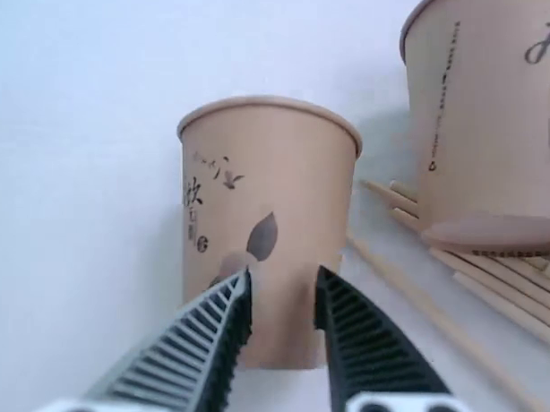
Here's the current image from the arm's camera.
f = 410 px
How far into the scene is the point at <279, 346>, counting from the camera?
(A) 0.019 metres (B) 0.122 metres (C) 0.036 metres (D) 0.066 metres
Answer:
B
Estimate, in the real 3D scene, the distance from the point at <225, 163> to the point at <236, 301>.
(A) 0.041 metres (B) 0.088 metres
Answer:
A
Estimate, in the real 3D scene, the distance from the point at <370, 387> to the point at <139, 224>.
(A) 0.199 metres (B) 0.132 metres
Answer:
B
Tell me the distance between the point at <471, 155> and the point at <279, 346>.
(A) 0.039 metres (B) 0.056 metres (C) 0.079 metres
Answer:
C
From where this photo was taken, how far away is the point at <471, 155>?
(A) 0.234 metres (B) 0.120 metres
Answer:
B
